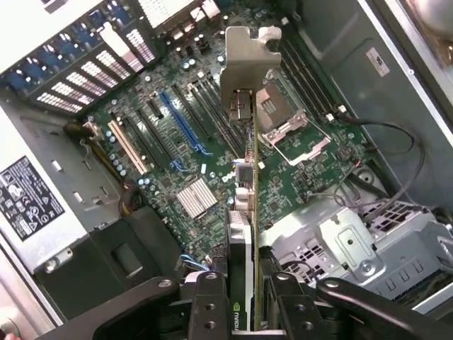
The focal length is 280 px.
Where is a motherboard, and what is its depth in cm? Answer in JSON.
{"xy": [168, 137], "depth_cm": 39.7}
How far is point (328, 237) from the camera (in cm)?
31.9
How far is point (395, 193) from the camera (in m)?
0.409
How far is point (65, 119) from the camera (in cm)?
36.2
